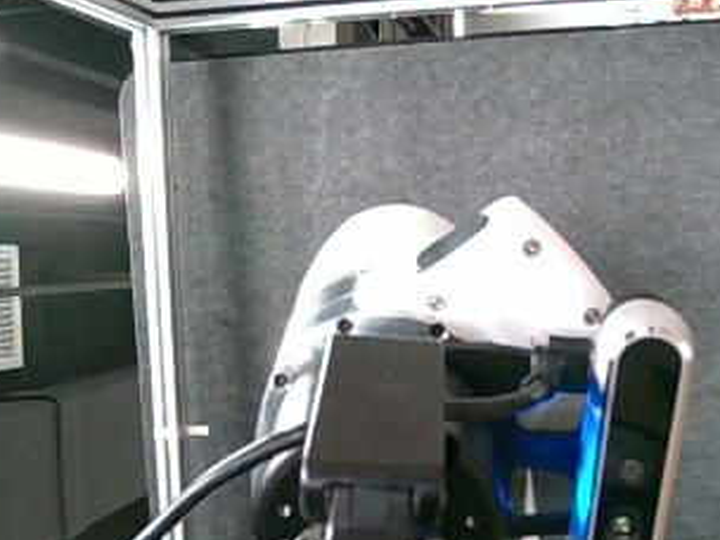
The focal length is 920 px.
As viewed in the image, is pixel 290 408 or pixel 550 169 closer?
pixel 290 408

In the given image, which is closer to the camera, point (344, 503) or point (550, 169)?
point (344, 503)

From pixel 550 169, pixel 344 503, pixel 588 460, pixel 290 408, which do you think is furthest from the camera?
pixel 550 169

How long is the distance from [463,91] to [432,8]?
0.138 meters

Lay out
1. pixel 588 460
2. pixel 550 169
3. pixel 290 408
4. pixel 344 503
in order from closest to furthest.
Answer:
pixel 344 503 < pixel 588 460 < pixel 290 408 < pixel 550 169

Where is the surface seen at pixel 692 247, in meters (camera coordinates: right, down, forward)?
(0.481, -0.032, 1.295)

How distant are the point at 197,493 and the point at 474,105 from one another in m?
1.218

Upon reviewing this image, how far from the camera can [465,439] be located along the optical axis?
0.239 m

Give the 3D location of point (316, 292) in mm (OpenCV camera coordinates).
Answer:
(-15, 8, 333)

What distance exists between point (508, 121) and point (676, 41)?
0.869ft

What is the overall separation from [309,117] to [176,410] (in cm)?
51.1

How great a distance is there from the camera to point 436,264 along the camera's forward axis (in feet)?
0.929

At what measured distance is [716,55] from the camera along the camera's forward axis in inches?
50.34

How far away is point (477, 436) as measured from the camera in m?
0.246

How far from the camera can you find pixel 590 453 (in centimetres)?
25.3

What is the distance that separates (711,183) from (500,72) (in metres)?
0.350

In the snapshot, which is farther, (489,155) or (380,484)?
(489,155)

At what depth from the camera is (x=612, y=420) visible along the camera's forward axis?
0.803ft

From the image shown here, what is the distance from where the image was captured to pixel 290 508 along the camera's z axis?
9.19 inches

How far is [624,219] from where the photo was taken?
52.20 inches

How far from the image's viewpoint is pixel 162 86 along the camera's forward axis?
1427mm

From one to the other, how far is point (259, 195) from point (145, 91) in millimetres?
236

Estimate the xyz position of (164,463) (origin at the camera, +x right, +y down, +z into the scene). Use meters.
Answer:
(-0.309, 0.309, 1.471)
